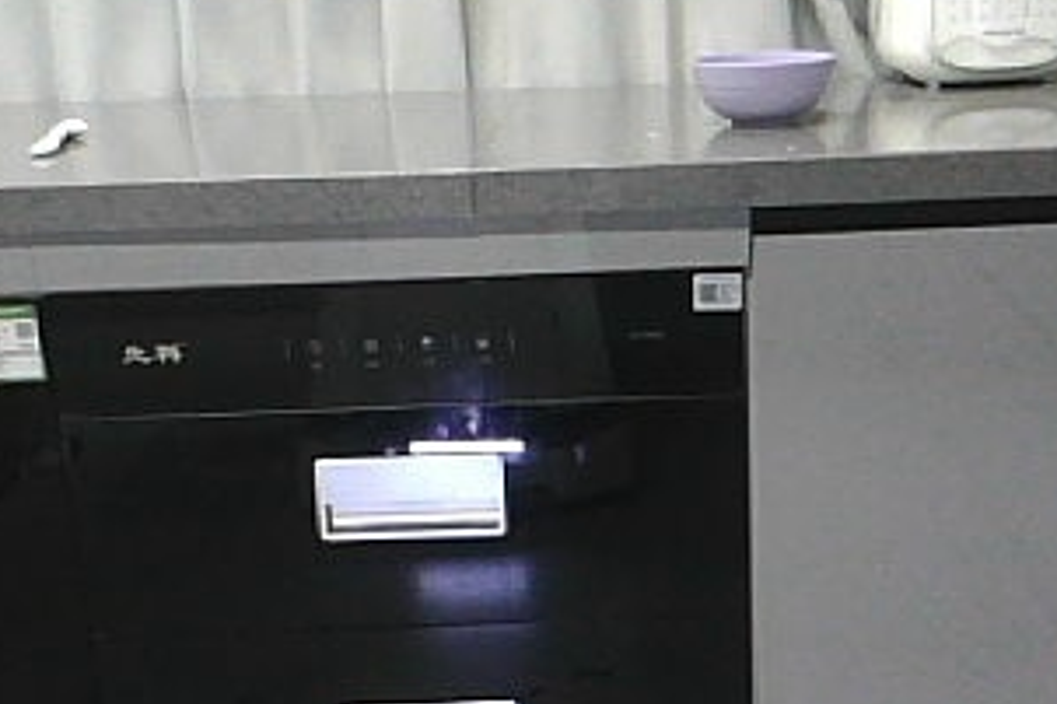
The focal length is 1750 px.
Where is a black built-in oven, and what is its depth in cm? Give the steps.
Location: (418, 530)
Edges: (94, 617), (745, 588)
Size in pixels = √((745 − 94)² + (617 − 588)²) = 652 px
Actual size ≈ 57.8 cm
Depth = focal length × actual size / size in pixels = 1750 × 57.8 / 652 = 155.1 cm
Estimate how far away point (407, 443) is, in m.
1.511
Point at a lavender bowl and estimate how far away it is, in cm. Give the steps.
Location: (761, 89)
Edges: (698, 85), (824, 85)
Size in pixels = 824 − 698 = 126 px
Actual size ≈ 11.3 cm
Depth = focal length × actual size / size in pixels = 1750 × 11.3 / 126 = 156.9 cm
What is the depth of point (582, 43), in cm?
200.7
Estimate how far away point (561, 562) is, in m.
1.552
